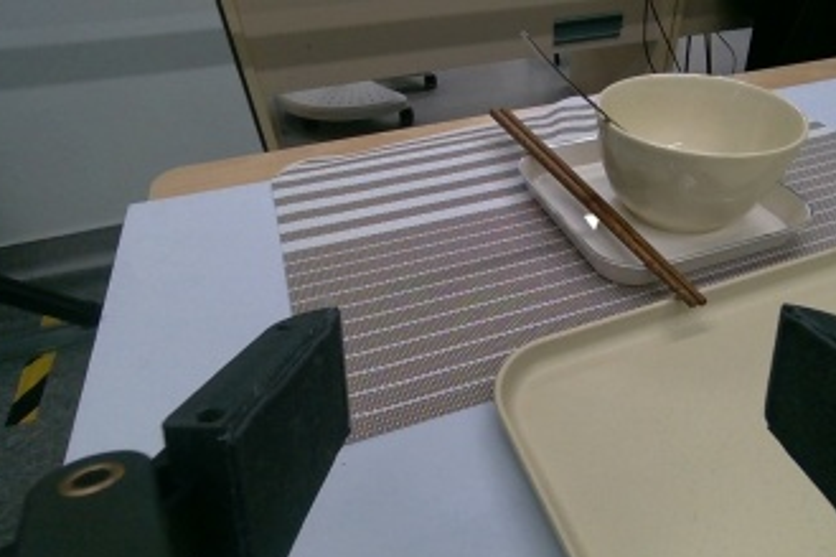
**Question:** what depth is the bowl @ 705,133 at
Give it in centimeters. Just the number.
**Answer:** 37.3

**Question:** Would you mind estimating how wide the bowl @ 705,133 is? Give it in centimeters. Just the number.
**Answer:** 10.1

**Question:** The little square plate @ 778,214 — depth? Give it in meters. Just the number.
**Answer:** 0.350

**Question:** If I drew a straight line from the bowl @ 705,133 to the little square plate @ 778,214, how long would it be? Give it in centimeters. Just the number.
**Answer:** 7.4

